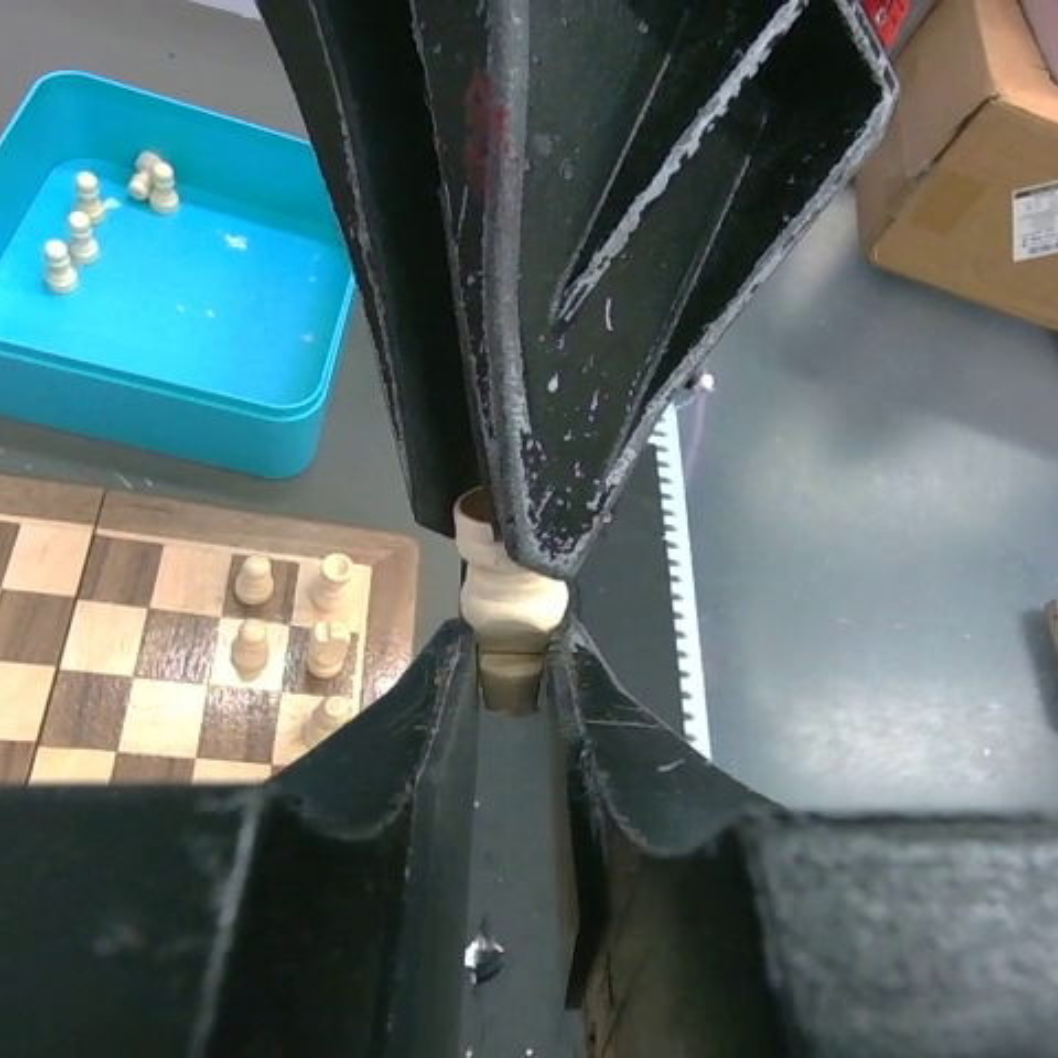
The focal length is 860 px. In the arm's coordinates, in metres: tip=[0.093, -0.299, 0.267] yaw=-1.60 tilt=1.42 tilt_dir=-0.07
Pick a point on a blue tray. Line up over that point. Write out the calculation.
Blue tray: pixel (192, 347)
Spot straight below the gripper: (510, 641)
Error right in the image ~ -0.118 m
Error up in the image ~ 0.259 m
Image right, in the arm's axes = (cos(yaw), sin(yaw)) = (cos(-1.60), sin(-1.60)) = (-0.029, -1.000)
Image up, in the arm's axes = (-sin(yaw), cos(yaw)) = (1.000, -0.029)
Move = error right * image right + error up * image up = -0.118 * (-0.029, -1.000) + 0.259 * (1.000, -0.029) = (0.262, 0.110) m
Goal = tip + move = (0.093, -0.299) + (0.262, 0.110) = (0.355, -0.189) m
Distance to move = sqrt(0.262**2 + 0.110**2) = 0.284 m
Lined up before the move (within 0.02 m)? 0.284 >= 0.02, so no
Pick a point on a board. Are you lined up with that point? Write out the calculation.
Board: pixel (56, 640)
Spot straight below the gripper: (510, 641)
Error right in the image ~ -0.136 m
Error up in the image ~ 0.078 m
Image right, in the arm's axes = (cos(yaw), sin(yaw)) = (cos(-1.60), sin(-1.60)) = (-0.029, -1.000)
Image up, in the arm's axes = (-sin(yaw), cos(yaw)) = (1.000, -0.029)
Move = error right * image right + error up * image up = -0.136 * (-0.029, -1.000) + 0.078 * (1.000, -0.029) = (0.082, 0.134) m
Goal = tip + move = (0.093, -0.299) + (0.082, 0.134) = (0.175, -0.165) m
Distance to move = sqrt(0.082**2 + 0.134**2) = 0.157 m
Lined up (within 0.02 m)? 0.157 >= 0.02, so no
